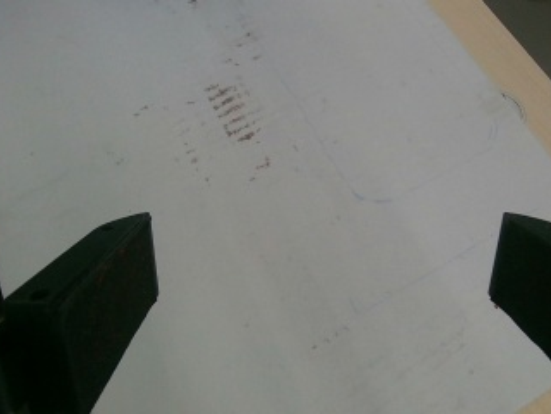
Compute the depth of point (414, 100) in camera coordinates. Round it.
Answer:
38 centimeters.
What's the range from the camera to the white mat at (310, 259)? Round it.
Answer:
32 centimeters.
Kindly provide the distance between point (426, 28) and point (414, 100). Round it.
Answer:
10 centimeters.
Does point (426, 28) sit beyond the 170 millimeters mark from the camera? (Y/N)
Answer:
Y.
